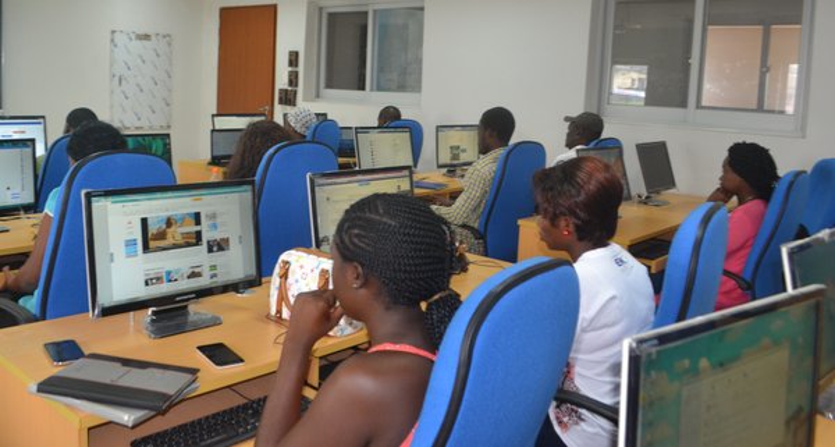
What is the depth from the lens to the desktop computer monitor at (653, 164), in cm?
518.4
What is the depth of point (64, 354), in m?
1.82
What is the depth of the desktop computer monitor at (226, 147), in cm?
659.4
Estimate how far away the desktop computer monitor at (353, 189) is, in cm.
265.8
